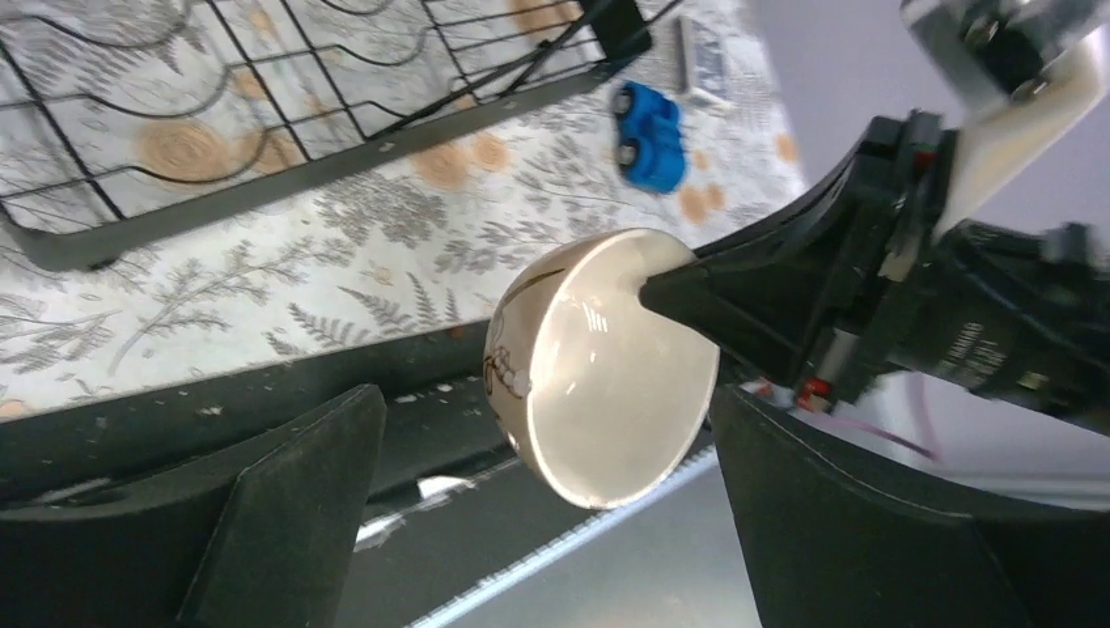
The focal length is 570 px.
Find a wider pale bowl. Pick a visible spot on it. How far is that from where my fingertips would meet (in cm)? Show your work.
Where the fingertips would meet: pixel (549, 391), depth ≈ 14.9 cm
Wider pale bowl: pixel (598, 369), depth ≈ 28.3 cm
Ahead = object depth − fingertip depth = 28.3 − 14.9 = 13.4 cm
Right of the fingertips ≈ 2.3 cm
Down from the fingertips ≈ 0.6 cm
Distance = √(ahead² + right² + down²) = √(13.4² + 2.3² + 0.6²) = 13.6 cm
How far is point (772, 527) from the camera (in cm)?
10.8
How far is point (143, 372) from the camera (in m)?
0.256
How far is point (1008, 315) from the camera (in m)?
0.174
